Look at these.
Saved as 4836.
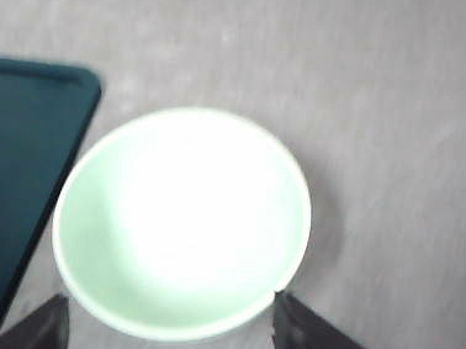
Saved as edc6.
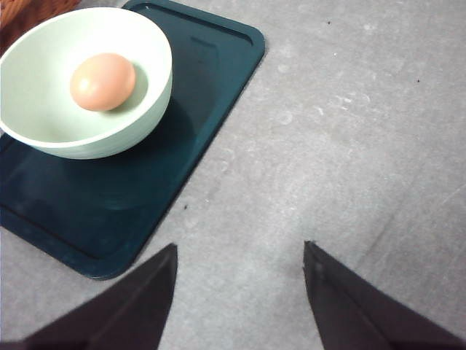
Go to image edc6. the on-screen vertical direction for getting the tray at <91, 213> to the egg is up
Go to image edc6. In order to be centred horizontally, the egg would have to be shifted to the right.
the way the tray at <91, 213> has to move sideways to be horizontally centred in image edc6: right.
